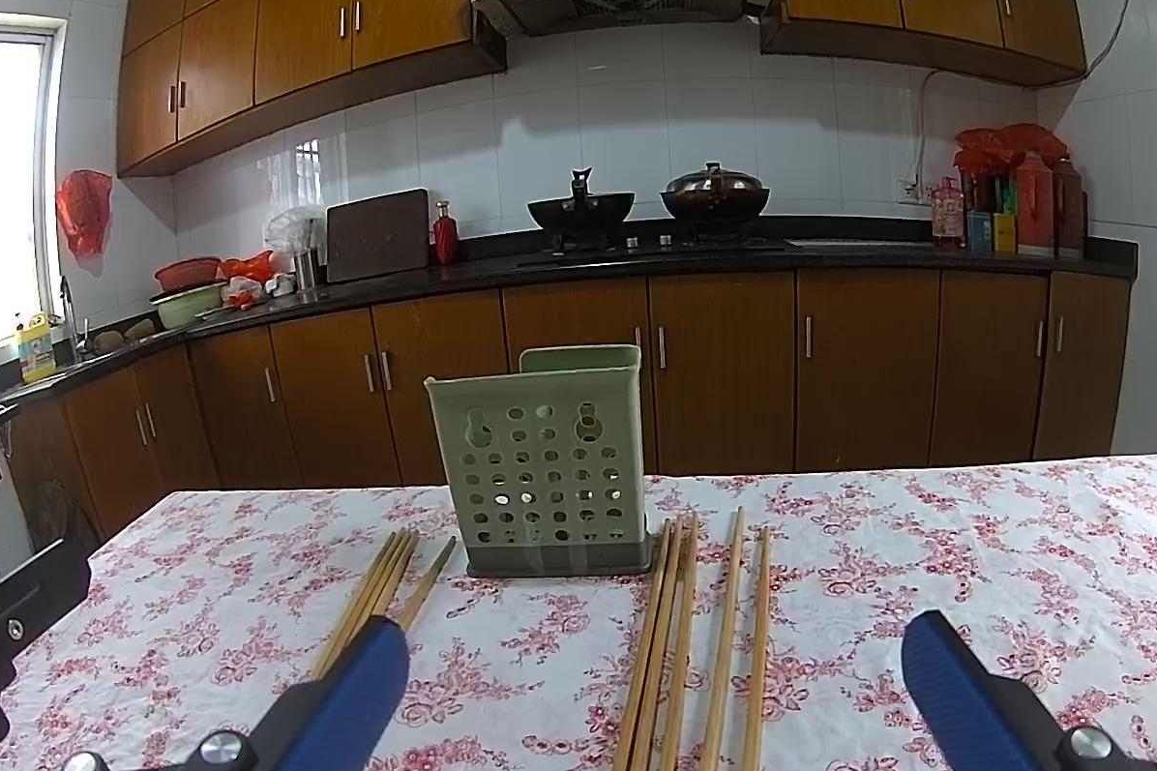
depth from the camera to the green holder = 0.37 m.
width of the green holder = 0.13 m.
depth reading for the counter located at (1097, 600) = 0.32 m.
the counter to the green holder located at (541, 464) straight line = 0.39 m.
